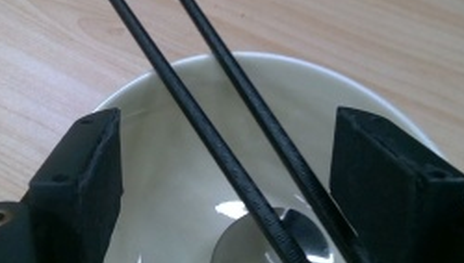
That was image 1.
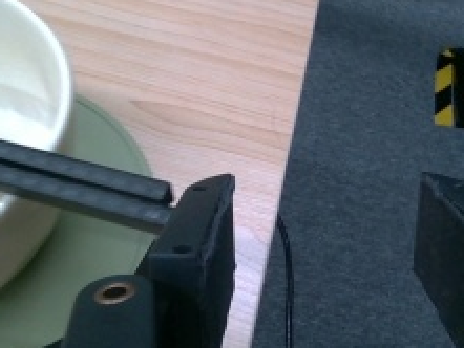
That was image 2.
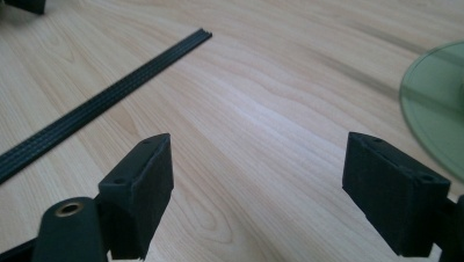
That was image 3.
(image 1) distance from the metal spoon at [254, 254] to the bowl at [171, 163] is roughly 0.04 metres
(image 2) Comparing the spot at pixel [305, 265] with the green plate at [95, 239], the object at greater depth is the spot at pixel [305, 265].
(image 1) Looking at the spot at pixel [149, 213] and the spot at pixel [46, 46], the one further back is the spot at pixel [46, 46].
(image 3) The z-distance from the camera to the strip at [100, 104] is 0.23 metres.
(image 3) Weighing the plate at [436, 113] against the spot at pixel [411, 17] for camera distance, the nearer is the plate at [436, 113].
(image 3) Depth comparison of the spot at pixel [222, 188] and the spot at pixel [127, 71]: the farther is the spot at pixel [127, 71].
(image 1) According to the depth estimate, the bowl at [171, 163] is 0.15 metres from the camera.
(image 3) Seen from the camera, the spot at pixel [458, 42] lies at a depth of 0.22 metres.
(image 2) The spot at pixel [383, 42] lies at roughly 1.34 metres from the camera.
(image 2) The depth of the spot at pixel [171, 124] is 0.23 metres.
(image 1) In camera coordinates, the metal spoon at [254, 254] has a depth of 0.14 metres.
